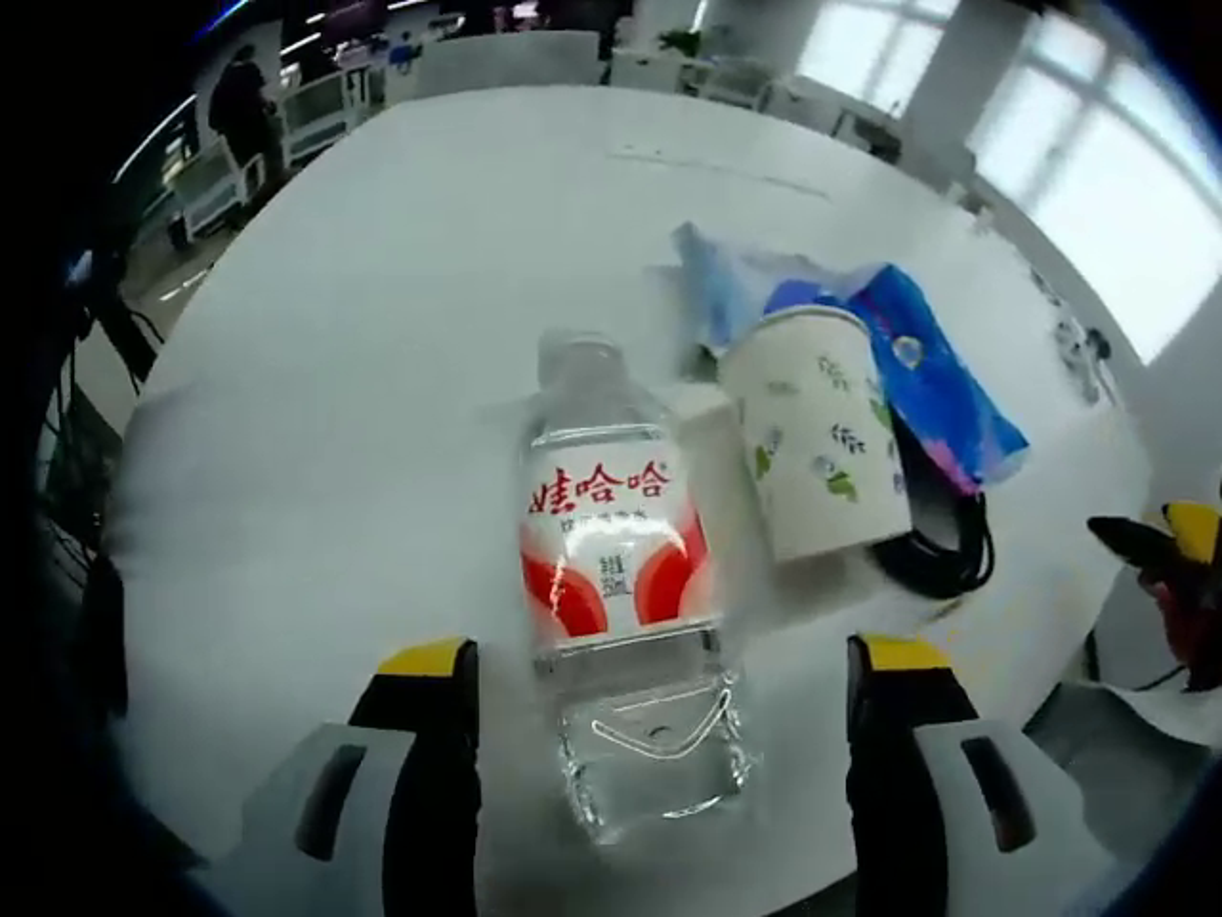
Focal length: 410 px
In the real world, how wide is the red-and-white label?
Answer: 4.3 cm
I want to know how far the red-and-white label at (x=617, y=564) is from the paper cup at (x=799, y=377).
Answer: 8.6 cm
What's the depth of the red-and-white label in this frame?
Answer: 8.8 cm
